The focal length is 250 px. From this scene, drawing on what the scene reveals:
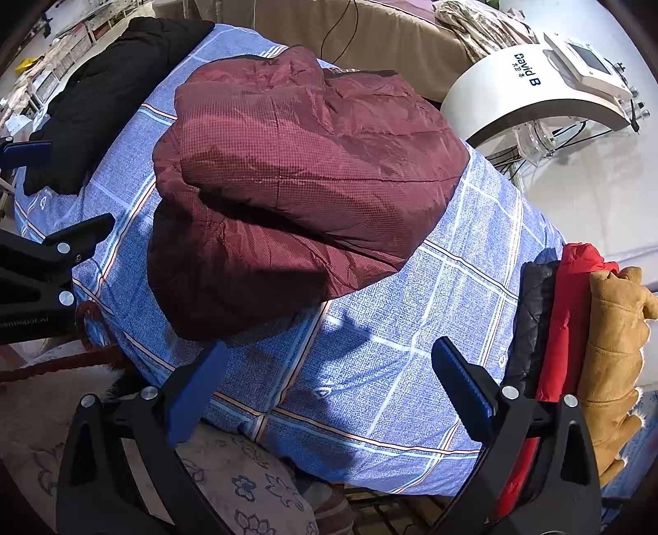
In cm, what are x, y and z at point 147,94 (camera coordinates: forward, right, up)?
(30.4, -34.7, 33.8)

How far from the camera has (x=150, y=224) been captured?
30.2 centimetres

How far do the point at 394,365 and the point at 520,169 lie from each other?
0.99 m

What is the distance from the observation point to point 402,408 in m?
0.31

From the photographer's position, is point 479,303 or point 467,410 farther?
point 479,303

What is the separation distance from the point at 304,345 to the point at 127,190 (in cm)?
36.6

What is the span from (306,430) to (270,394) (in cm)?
7.2

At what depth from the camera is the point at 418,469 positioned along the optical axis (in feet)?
0.97

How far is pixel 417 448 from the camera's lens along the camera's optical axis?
0.991ft

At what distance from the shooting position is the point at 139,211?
11.81 inches

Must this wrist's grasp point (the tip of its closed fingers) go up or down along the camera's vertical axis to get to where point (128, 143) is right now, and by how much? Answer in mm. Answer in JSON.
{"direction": "up", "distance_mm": 261}

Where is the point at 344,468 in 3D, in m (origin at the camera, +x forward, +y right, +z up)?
(0.289, 0.023, -0.287)

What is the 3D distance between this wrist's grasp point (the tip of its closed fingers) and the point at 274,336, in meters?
0.19

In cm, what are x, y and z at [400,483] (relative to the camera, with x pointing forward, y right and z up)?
(29.6, 11.7, -34.9)

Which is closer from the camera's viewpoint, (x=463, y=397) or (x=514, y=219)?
(x=463, y=397)

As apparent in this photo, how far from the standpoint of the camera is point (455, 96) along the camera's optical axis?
2.396ft

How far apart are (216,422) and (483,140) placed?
3.078ft

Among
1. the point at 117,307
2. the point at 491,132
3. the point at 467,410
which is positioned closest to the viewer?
the point at 467,410

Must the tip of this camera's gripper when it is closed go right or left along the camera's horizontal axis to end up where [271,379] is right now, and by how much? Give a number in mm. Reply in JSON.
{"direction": "left", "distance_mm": 72}

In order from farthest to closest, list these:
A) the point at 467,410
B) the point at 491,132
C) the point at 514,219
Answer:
the point at 491,132
the point at 514,219
the point at 467,410

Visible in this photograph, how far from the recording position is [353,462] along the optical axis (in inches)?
11.45

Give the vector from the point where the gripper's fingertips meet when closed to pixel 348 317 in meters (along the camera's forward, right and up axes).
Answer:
(0.190, 0.023, -0.023)

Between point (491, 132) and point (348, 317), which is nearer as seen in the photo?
point (348, 317)

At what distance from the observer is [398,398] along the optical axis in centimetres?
31.3

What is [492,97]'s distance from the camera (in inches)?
21.30

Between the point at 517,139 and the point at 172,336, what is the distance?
956 mm

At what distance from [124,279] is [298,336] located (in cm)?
26.9
